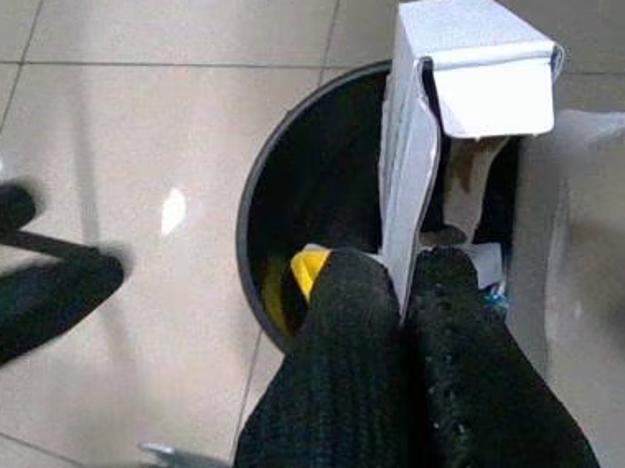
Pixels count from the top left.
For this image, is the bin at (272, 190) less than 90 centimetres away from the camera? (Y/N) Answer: Y
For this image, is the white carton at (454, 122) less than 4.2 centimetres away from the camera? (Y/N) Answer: N
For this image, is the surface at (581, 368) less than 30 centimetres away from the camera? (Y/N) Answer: N
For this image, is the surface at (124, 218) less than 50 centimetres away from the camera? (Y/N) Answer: N
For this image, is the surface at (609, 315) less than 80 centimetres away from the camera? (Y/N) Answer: Y
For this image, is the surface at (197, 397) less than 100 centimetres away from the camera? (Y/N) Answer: Y
